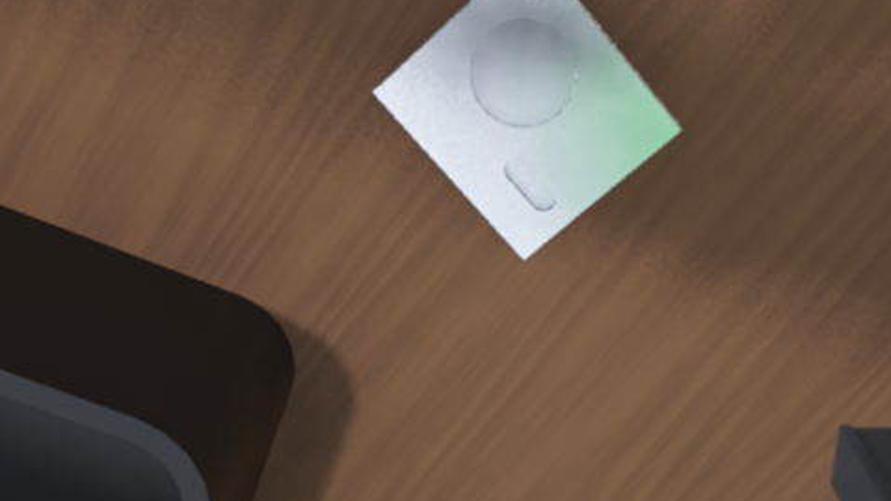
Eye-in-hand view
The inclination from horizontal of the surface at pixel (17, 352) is 90°.
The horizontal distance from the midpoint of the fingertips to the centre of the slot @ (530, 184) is 22 millimeters.
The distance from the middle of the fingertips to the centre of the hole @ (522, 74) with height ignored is 12 millimeters.
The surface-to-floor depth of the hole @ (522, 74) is 4 millimeters.
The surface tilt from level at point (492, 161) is 0°.
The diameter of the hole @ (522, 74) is 31 millimeters.
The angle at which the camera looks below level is 72°.
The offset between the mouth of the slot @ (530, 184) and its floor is 4 millimeters.
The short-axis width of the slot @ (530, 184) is 8 millimeters.
